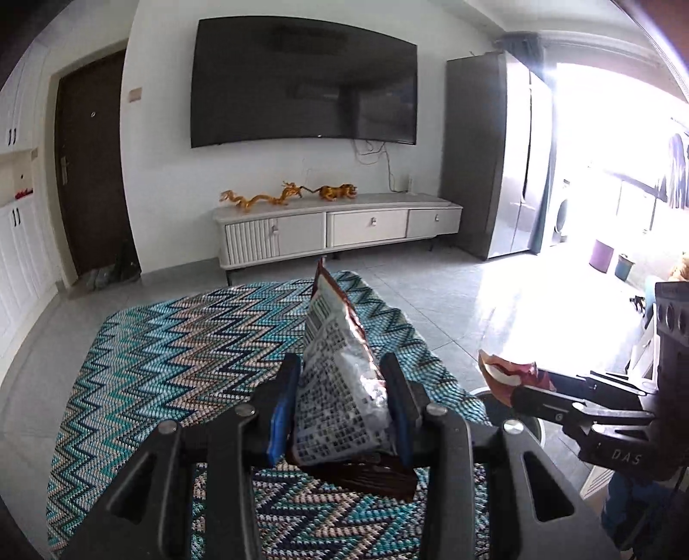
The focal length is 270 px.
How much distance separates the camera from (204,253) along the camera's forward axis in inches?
60.93

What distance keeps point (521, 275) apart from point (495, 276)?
0.307 metres

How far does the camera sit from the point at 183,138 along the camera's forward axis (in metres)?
1.147

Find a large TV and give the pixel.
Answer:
(302,86)

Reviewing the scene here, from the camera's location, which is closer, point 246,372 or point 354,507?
point 354,507

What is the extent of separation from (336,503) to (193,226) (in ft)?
5.427

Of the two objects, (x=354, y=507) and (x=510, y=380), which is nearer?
(x=510, y=380)

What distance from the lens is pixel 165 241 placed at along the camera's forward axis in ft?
4.564

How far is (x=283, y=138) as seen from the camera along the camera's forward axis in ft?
4.586

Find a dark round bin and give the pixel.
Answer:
[508, 414]

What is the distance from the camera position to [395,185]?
194.2 cm

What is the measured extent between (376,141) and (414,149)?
1.208 ft

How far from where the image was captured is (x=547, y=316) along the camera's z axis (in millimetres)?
1276

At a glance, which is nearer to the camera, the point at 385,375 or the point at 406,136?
the point at 385,375

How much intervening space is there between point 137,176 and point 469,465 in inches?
70.87

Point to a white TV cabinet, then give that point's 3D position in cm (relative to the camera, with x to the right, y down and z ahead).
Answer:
[336,228], at (-2.7, -37.1, 157.7)

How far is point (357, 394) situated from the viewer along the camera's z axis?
0.088 m

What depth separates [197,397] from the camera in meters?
0.284

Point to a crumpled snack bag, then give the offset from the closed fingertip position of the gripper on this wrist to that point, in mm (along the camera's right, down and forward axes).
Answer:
(340,379), offset (0, -2, -36)

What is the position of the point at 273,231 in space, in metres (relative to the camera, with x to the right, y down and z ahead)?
(-0.372, -0.322, 1.410)

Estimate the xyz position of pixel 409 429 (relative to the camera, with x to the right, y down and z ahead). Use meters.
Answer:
(0.021, 0.044, 0.073)

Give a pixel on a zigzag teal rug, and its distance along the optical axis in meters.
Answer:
[181, 371], 0.319 meters
